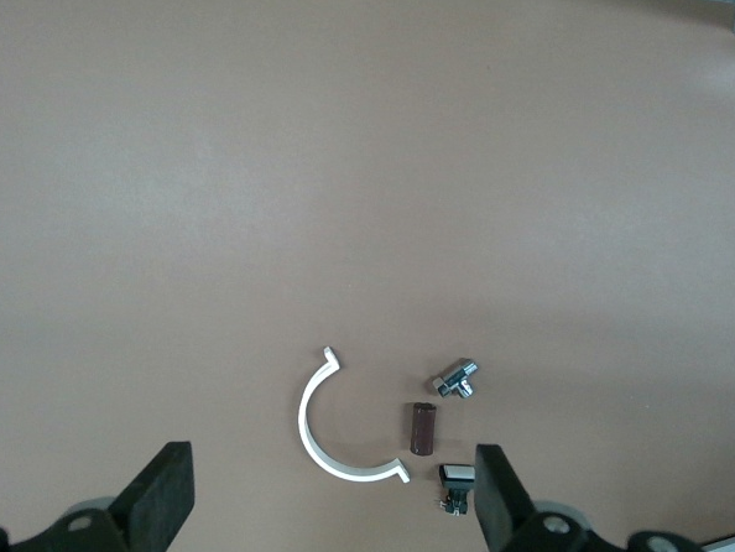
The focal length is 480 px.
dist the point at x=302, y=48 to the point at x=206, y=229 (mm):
250
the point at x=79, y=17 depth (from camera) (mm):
576
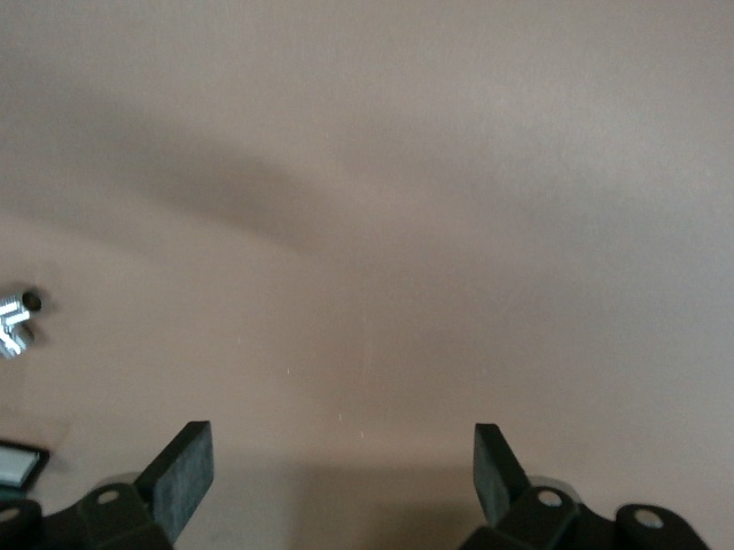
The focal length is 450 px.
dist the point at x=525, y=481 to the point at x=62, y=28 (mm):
283
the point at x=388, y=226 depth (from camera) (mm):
279
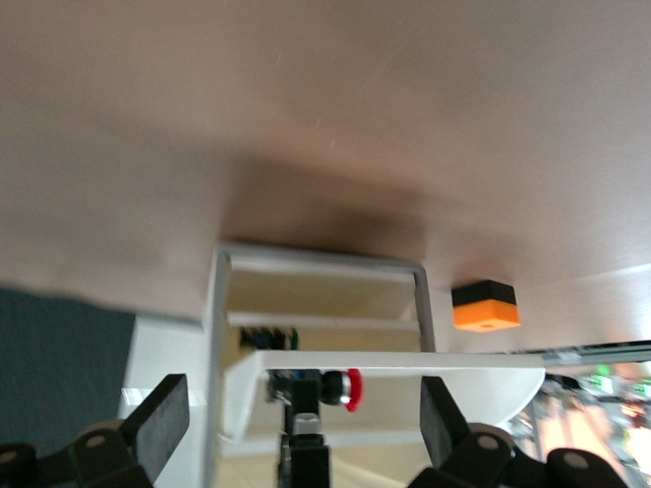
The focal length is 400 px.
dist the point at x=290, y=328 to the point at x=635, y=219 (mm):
421
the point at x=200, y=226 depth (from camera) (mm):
440
